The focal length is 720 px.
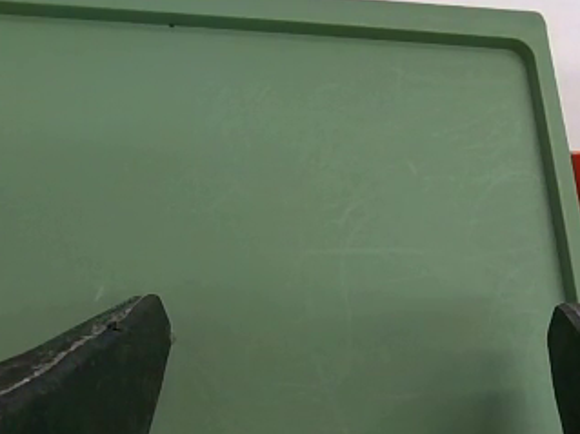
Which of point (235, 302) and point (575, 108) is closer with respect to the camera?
point (235, 302)

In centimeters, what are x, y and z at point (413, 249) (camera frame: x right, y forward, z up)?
(3.0, 17.0, -0.8)

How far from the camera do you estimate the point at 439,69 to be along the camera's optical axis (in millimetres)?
190

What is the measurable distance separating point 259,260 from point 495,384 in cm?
6.1

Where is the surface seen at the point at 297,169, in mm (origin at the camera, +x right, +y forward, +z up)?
(2, 175, 11)

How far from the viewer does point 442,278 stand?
0.550 feet

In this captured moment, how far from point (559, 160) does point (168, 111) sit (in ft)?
0.33

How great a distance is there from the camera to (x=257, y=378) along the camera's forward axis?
15.5 cm

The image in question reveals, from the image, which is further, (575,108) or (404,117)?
(575,108)

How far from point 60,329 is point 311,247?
0.06 meters

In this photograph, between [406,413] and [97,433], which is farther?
[406,413]

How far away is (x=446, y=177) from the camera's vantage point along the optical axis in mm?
178

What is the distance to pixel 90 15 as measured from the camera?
18.4cm

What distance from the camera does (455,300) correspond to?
16.6 centimetres

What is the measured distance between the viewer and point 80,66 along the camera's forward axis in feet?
0.59

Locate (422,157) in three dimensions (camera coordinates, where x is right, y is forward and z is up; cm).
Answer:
(3.4, 18.0, 1.5)

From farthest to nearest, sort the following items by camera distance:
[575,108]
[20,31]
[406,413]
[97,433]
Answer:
[575,108] > [20,31] > [406,413] > [97,433]

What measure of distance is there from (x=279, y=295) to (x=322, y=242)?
16mm

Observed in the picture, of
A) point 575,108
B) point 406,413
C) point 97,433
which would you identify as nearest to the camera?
point 97,433

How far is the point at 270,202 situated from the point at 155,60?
0.152 feet

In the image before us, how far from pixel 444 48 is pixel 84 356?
0.13 metres

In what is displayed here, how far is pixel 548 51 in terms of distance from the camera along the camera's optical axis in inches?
7.65

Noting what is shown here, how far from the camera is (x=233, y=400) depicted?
153 millimetres
